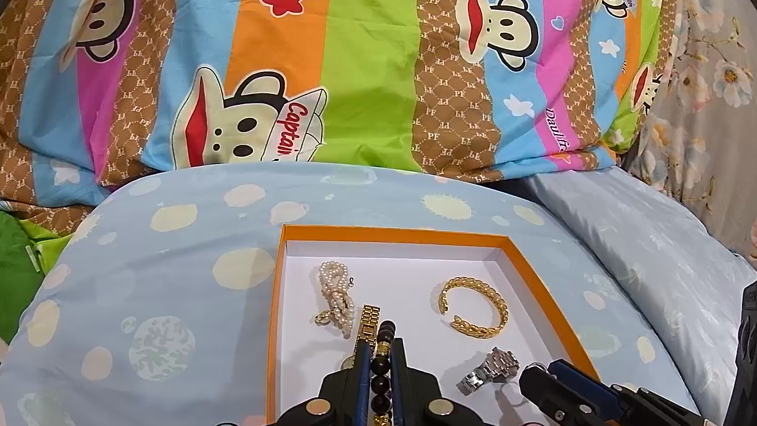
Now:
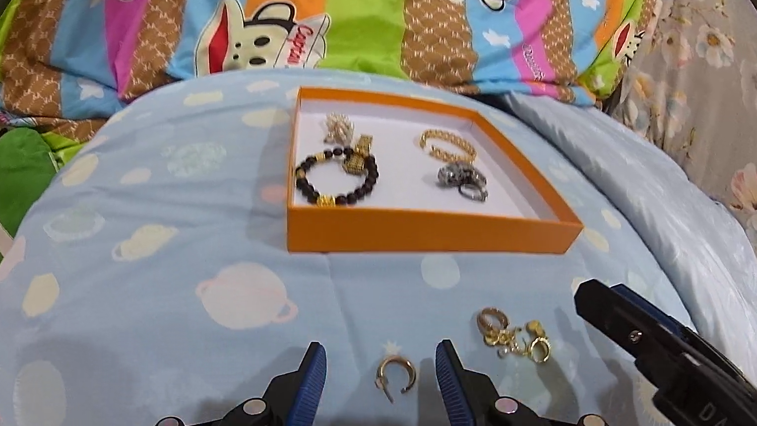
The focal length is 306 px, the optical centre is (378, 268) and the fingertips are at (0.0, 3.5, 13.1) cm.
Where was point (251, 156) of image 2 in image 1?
[224, 351]
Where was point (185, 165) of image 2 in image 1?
[148, 358]
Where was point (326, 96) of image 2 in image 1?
[317, 236]
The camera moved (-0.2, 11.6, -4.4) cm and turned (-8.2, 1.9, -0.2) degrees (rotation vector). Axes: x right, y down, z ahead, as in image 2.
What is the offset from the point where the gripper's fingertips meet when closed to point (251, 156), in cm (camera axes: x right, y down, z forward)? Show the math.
In image 1: (224, 351)
Lens distortion: too large to triangulate
Estimated depth ≈ 21.3 cm
Right of the camera ≈ -10.0 cm
Down from the camera ≈ -8.8 cm
Offset = (right, down, depth) - fingertips = (-10.0, -8.8, 21.3) - (0.0, 3.5, 13.1) = (-10.0, -12.3, 8.2) cm
Between the fingers? no
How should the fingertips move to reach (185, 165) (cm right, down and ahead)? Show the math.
In image 1: (148, 358)
Lens distortion: too large to triangulate
Estimated depth ≈ 19.4 cm
Right of the camera ≈ -15.1 cm
Down from the camera ≈ -8.1 cm
Offset = (right, down, depth) - fingertips = (-15.1, -8.1, 19.4) - (0.0, 3.5, 13.1) = (-15.1, -11.6, 6.3) cm
Between the fingers? no
